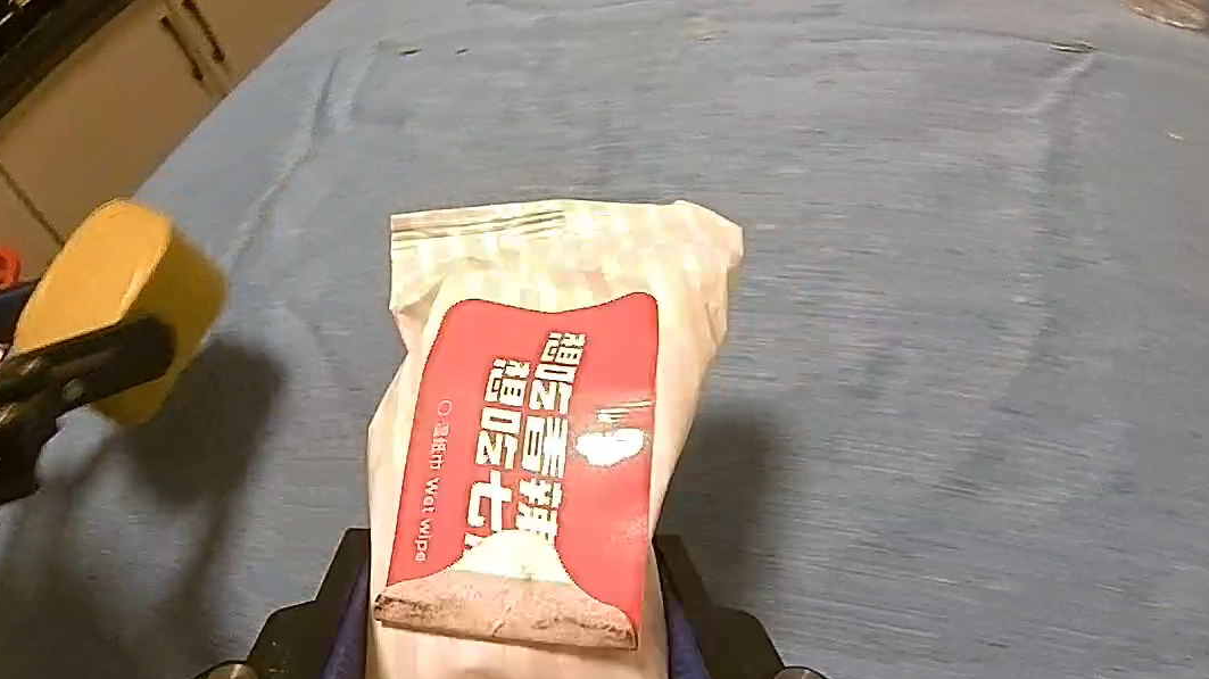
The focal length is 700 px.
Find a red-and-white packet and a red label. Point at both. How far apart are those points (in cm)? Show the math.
Red-and-white packet: at (561, 333), depth ≈ 11.7 cm
Red label: at (535, 405), depth ≈ 10.9 cm
Offset in the image plane ≈ 1.3 cm
Depth offset = 11.7 - 10.9 = 0.8 cm
Distance = sqrt(offset in the image plane^2 + depth offset^2) = sqrt(1.3^2 + 0.8^2) = 1.5 cm
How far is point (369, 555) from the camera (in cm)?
10.5
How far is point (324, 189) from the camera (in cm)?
31.7
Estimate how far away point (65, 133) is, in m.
0.820
